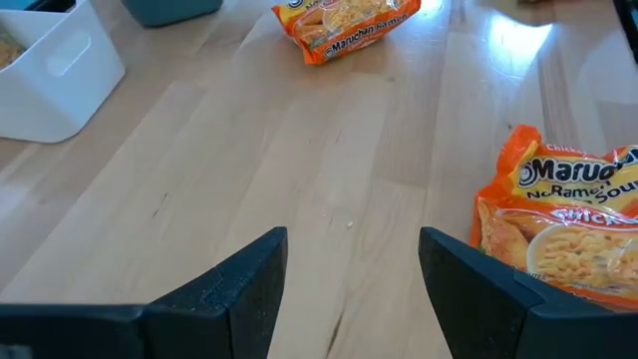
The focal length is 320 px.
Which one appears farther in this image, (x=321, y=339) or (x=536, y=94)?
(x=536, y=94)

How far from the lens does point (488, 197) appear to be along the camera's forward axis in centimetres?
22.7

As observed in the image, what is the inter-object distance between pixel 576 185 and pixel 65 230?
15.29 inches

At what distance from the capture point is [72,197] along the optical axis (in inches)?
10.95

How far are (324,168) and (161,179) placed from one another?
0.144 m

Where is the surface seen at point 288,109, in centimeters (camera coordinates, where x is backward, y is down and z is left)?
(-32.4, -7.4, 3.3)

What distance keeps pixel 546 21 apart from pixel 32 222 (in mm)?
572

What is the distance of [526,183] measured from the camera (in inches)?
9.05

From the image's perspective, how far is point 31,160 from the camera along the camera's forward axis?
305 millimetres

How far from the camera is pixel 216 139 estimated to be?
307 mm

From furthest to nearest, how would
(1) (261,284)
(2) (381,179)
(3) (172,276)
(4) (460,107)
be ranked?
(4) (460,107) → (2) (381,179) → (3) (172,276) → (1) (261,284)

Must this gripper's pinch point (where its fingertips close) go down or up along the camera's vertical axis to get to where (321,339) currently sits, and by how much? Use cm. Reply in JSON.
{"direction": "down", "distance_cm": 8.1}

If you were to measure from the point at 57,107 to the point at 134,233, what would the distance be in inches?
5.91

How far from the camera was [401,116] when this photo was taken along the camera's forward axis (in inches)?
12.22

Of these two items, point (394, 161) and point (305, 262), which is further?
point (394, 161)

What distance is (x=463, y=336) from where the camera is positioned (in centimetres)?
7.9

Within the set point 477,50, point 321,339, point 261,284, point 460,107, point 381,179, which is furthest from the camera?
point 477,50

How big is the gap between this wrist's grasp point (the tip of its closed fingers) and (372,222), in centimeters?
14.4

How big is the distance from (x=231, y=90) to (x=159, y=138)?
89 millimetres

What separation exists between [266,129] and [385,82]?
5.30 inches

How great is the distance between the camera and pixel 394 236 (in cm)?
24.2

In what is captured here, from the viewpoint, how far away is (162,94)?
348 mm

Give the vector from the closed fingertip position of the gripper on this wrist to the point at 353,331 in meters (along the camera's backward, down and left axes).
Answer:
(-0.098, 0.077, -0.010)

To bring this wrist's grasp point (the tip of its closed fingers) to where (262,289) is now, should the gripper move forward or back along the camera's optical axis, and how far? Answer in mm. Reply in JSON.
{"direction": "back", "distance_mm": 32}

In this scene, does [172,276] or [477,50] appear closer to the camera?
[172,276]

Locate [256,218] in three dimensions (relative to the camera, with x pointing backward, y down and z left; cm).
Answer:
(-25.8, 2.9, 5.2)

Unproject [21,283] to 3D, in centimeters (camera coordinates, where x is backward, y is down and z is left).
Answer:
(-23.7, 7.5, 22.3)
